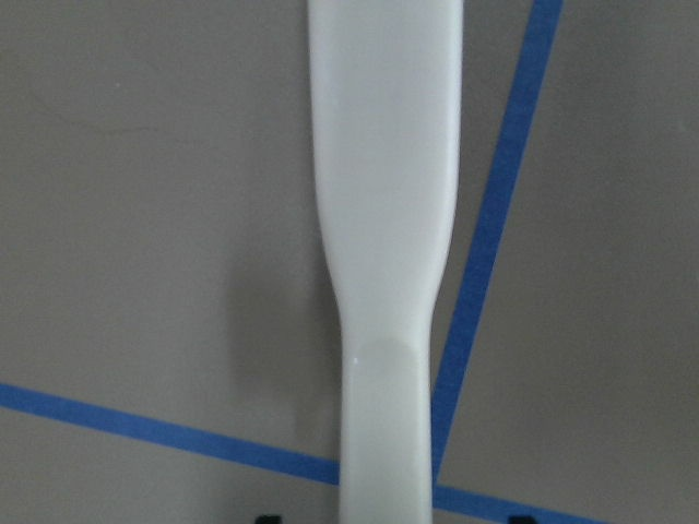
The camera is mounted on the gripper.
Taking depth into account, what's the distance between the surface at (352, 18) and the surface at (176, 169), in metres? A rough figure will do.
=> 0.08
how far apart the surface at (256, 324) and the surface at (398, 55)
(in metres) A rough figure will do.
=> 0.11
what depth is the surface at (240, 124) at
(in metres) A rough figure will do.
=> 0.18
